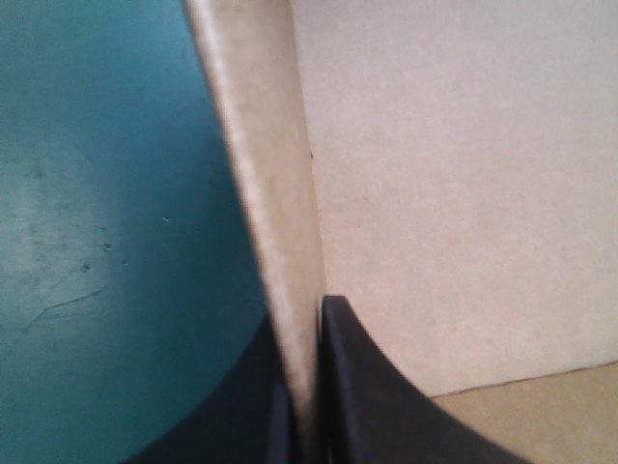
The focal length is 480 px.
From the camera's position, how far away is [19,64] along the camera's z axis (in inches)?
8.15

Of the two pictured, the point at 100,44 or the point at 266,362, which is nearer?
the point at 266,362

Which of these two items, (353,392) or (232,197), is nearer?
(353,392)

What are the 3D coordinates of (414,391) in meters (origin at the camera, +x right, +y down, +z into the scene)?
(0.017, 0.029, 0.077)

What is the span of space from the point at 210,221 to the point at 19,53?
4.23 inches

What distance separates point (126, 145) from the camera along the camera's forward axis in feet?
0.708

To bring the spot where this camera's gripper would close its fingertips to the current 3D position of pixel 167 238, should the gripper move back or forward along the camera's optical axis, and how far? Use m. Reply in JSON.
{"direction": "forward", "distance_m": 0.103}

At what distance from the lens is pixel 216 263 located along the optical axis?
227 mm

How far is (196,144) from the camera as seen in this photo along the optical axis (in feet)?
0.716

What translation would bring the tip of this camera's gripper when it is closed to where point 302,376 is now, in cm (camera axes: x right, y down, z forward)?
(-0.2, -0.1, -3.2)

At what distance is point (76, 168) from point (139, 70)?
2.05 inches

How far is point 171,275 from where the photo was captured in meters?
0.226

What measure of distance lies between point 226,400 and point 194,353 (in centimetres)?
16.8

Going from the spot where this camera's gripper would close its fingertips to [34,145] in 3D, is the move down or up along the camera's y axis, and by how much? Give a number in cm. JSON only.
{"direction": "up", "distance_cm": 5.9}

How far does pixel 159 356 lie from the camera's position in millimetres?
231

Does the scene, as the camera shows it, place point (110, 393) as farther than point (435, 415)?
Yes

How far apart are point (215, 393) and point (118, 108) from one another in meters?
0.169

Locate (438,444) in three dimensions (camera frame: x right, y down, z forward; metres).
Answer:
(0.017, 0.030, 0.061)

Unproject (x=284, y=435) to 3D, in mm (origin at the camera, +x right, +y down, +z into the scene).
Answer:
(-3, 31, 66)

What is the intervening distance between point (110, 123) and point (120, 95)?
0.043ft

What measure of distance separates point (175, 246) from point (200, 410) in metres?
0.159

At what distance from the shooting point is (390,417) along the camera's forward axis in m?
0.068

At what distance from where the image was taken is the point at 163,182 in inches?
8.64

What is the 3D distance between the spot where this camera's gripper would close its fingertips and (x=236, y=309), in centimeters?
11.8

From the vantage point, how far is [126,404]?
0.764 feet
